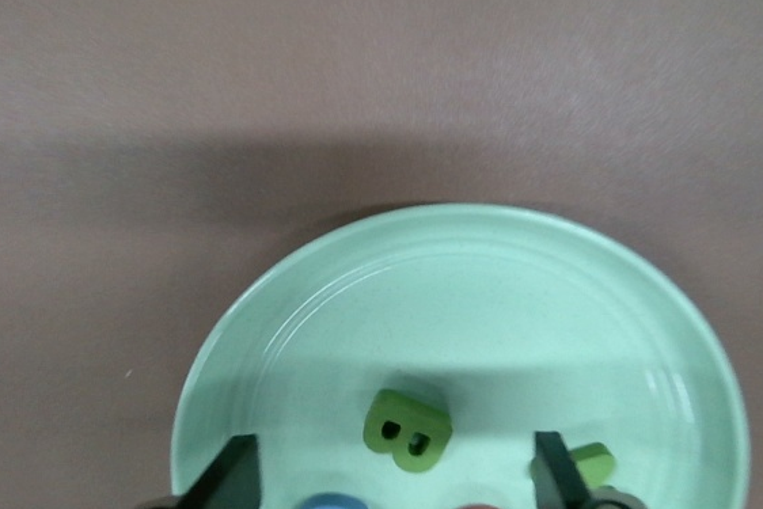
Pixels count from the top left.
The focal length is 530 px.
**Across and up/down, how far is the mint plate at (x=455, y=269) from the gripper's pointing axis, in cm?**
2.0 right, then 5.2 up

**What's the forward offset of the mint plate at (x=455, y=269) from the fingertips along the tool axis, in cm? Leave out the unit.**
2.6

